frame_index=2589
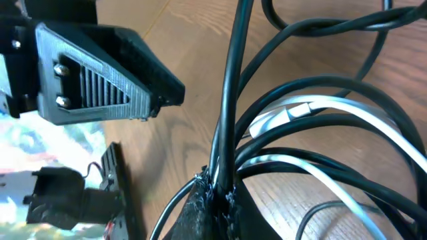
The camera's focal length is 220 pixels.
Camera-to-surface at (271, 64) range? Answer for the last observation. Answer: roughly 33.7cm
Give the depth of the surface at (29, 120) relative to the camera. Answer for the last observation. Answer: roughly 85.9cm
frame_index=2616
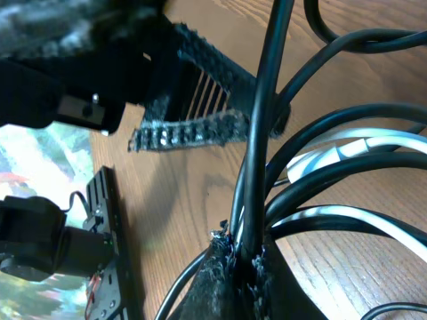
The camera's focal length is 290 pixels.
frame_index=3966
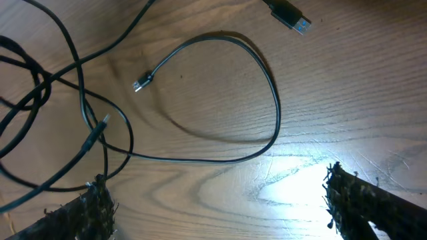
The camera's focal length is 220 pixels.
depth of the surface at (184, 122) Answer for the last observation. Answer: roughly 30.6cm
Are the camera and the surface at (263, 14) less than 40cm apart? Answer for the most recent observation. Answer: yes
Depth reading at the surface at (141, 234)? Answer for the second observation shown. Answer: roughly 43.8cm
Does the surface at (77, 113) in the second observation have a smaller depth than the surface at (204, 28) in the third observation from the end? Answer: yes
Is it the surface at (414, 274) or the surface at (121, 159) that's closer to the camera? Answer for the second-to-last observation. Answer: the surface at (414, 274)
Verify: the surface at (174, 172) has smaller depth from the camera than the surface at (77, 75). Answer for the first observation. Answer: no
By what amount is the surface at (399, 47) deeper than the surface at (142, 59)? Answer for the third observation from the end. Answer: roughly 7.3cm
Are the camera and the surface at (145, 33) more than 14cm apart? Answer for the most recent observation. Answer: yes
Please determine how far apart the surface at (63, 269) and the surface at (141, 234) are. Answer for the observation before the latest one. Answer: roughly 10.6cm
